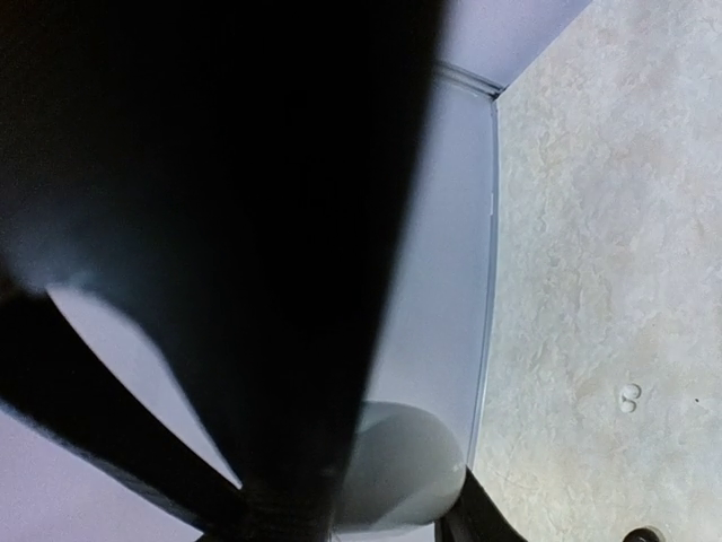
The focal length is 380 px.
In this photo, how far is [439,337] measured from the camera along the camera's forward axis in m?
0.597

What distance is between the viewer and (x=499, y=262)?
0.598 m

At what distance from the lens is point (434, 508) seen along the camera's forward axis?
2.63 inches

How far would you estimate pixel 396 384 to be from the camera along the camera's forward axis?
0.563 metres

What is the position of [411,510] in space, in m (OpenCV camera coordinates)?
(0.011, 0.049, 0.065)

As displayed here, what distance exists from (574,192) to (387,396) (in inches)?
15.57

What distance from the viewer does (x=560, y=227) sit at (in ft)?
1.521

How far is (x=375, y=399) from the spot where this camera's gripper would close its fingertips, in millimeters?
481

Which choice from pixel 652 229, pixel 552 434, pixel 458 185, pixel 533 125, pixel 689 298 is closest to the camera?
pixel 689 298

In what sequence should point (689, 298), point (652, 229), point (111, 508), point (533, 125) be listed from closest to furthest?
point (689, 298) < point (652, 229) < point (111, 508) < point (533, 125)

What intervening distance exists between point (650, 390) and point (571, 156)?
32.4 cm

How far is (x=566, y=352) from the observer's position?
0.403 m

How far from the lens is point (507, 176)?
24.48 inches

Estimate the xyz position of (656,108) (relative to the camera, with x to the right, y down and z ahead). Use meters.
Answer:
(0.330, -0.174, 0.312)

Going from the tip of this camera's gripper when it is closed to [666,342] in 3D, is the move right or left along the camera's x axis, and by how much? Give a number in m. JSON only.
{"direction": "right", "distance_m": 0.284}

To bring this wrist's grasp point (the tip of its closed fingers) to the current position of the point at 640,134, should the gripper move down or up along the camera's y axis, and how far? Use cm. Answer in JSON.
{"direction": "up", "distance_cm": 20.1}

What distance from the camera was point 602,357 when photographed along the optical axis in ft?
1.135

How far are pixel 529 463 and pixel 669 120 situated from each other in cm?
43.3

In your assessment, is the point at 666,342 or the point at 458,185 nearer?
the point at 666,342

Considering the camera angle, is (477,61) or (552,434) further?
(477,61)

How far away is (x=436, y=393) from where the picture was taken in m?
0.575

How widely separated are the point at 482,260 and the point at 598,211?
0.883ft

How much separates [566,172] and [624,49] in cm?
19.3

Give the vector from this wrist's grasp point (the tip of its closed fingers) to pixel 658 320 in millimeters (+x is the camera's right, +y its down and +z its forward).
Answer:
(285, -1, 193)

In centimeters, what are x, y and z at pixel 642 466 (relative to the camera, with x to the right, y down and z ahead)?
(26.3, 18.5, 25.3)

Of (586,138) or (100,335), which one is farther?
(100,335)

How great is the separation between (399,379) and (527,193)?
34.9cm
